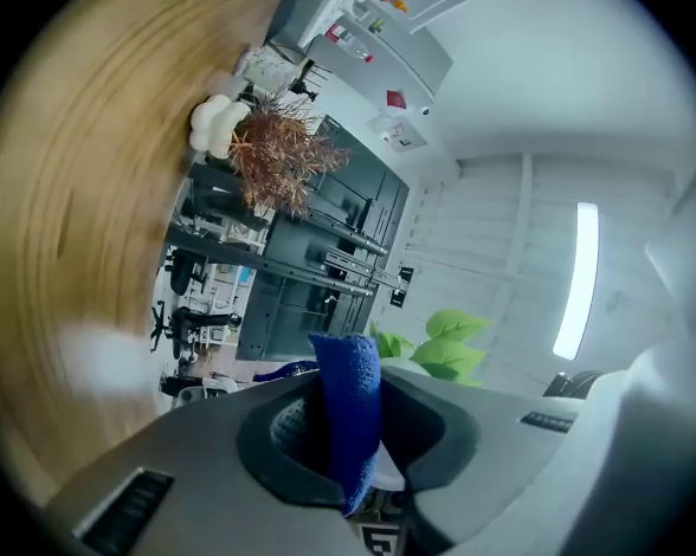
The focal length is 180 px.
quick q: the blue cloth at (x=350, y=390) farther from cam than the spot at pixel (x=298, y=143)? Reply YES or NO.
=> NO.
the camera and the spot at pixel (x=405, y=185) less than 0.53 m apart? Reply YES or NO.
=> NO.
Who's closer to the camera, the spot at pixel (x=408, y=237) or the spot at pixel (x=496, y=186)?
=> The spot at pixel (x=496, y=186).
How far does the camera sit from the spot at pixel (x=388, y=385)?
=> 0.08 m.
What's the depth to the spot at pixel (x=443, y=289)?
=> 2.04 m.
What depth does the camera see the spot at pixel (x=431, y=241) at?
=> 2.34 m.
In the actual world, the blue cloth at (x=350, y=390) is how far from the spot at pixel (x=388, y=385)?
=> 0.02 m.
